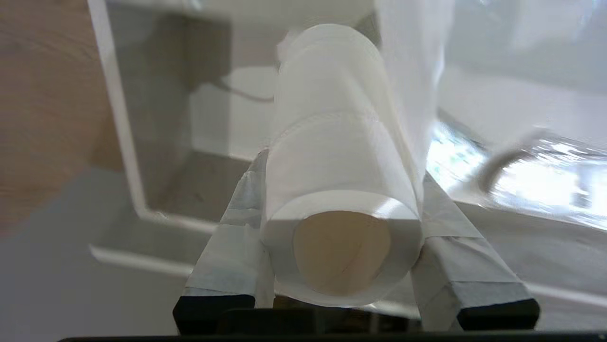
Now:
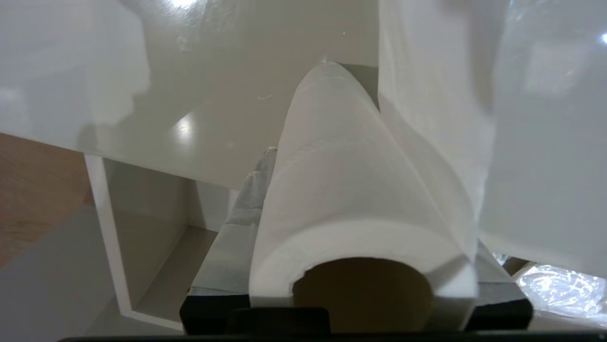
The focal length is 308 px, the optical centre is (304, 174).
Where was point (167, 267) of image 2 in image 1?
[173, 183]
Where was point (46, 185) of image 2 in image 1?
[42, 174]
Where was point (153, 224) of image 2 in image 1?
[161, 138]
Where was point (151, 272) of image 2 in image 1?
[160, 184]
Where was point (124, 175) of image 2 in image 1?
[140, 77]
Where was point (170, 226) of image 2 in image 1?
[174, 150]
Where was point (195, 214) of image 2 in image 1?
[194, 148]
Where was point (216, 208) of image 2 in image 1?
[213, 142]
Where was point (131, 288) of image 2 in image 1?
[145, 190]
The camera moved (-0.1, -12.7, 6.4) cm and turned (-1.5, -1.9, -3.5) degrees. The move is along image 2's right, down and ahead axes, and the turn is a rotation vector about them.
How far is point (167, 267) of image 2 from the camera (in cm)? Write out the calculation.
Same point in image 1: (173, 183)
Lens distortion: small
Corrected for the turn = (173, 183) rotated by (1.5, 1.9, 3.5) degrees = (185, 167)
Disparity in y = 167 - 267 = -100 px
Pixels from centre = 167 - 174 = -7 px
Depth = (focal length * move down - pixels from centre * move ahead) / disparity = (308 * (-12.7) - (-7) * 6.4) / (-100) = (-3911.6 - (-44.8)) / (-100) = -3866.8 / (-100) = 38.7 cm
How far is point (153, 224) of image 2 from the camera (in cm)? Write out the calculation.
Same point in image 1: (161, 138)
Lens distortion: small
Corrected for the turn = (161, 138) rotated by (1.5, 1.9, 3.5) degrees = (175, 122)
Disparity in y = 122 - 224 = -102 px
Pixels from centre = 122 - 174 = -52 px
Depth = (focal length * move down - pixels from centre * move ahead) / disparity = (308 * (-12.7) - (-52) * 6.4) / (-102) = (-3911.6 - (-332.8)) / (-102) = -3578.8 / (-102) = 35.1 cm
